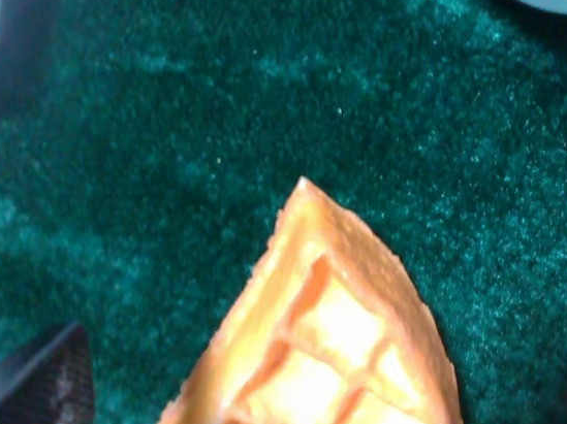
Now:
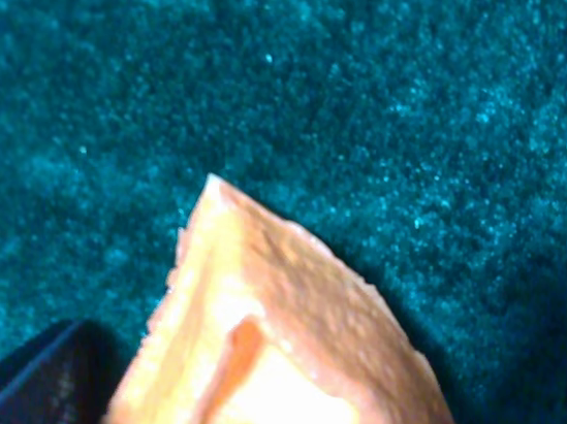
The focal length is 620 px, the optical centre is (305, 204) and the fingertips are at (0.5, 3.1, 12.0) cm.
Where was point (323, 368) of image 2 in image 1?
[365, 291]
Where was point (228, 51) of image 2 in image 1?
[315, 105]
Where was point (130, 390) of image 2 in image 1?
[237, 313]
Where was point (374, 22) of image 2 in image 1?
[407, 93]
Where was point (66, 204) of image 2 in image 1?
[201, 196]
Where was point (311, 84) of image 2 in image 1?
[364, 128]
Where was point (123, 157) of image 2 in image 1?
[242, 167]
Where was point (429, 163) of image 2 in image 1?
[438, 185]
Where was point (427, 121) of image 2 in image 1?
[438, 158]
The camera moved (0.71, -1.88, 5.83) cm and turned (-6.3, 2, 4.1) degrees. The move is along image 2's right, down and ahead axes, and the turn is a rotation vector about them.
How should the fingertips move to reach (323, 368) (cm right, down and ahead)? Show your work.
In image 1: (365, 291)
Lens distortion: small
Without the rotation = (365, 291) rotated by (6.3, -2, -4.1) degrees = (346, 218)
Shift in y = 218 - 368 = -150 px
Pixels from centre = 218 - 204 = 14 px
Depth = (focal length * move down - pixels from centre * move ahead) / shift = (620 * (-1.88) - 14 * 5.83) / (-150) = (-1165.6 - 81.62) / (-150) = -1247.22 / (-150) = 8.3 cm
Right of the camera = (x - centre x) * depth / focal length = (323 - 305) * 8.3 / 620 = 0.2 cm
Down from the camera = (y - centre y) * depth / focal length = (368 - 204) * 8.3 / 620 = 2.2 cm
Offset = (right, down, depth) - fingertips = (0.2, 2.2, 8.3) - (0.5, 3.1, 12.0) = (-0.3, -0.9, -3.7) cm
Would closing now pinch that exact spot? no
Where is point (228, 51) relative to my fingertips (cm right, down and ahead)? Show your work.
In image 1: (315, 105)
Lens distortion: small
Without the rotation = (315, 105) rotated by (6.3, -2, -4.1) degrees = (284, 34)
Shift in x = 284 - 228 = 56 px
Pixels from centre = 284 - 305 = -21 px
Depth = (focal length * move right - pixels from centre * move ahead) / shift = (620 * 0.71 - (-21) * 5.83) / 56 = (440.2 - (-122.43)) / 56 = 562.63 / 56 = 10.0 cm
Right of the camera = (x - centre x) * depth / focal length = (228 - 305) * 10.0 / 620 = -1.2 cm
Down from the camera = (y - centre y) * depth / focal length = (51 - 204) * 10.0 / 620 = -2.5 cm
Offset = (right, down, depth) - fingertips = (-1.2, -2.5, 10.0) - (0.5, 3.1, 12.0) = (-1.7, -5.6, -2.0) cm
Would closing now pinch that exact spot? no
